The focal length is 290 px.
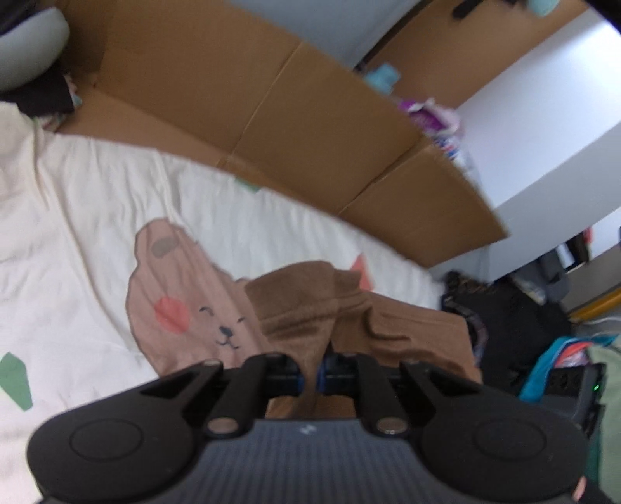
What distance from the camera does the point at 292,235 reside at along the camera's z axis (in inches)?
15.00

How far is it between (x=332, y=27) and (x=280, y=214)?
277mm

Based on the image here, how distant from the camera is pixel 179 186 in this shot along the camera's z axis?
310 millimetres

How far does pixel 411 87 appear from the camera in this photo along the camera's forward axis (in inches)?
21.75

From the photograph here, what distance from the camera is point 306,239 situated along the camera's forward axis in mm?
393

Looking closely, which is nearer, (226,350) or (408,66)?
(226,350)

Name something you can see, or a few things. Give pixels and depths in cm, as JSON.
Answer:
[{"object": "cream bed sheet", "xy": [77, 217], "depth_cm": 21.9}, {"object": "brown garment", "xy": [311, 309], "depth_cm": 13.9}, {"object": "cardboard panel", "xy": [271, 116], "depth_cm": 36.9}]

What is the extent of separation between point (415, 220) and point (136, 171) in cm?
42.0

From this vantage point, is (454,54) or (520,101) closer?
(520,101)

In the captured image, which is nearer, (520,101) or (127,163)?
(127,163)

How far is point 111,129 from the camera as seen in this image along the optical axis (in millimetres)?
296

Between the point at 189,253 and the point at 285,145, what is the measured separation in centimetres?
22.6

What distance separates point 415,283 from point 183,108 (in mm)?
484

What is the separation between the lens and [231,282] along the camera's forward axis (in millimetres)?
300

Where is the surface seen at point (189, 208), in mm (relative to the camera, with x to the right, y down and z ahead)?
(-137, -72, 308)

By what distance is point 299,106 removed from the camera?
0.353 m

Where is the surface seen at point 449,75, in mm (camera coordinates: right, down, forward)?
(335, -463, 503)

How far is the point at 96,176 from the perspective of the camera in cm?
24.6
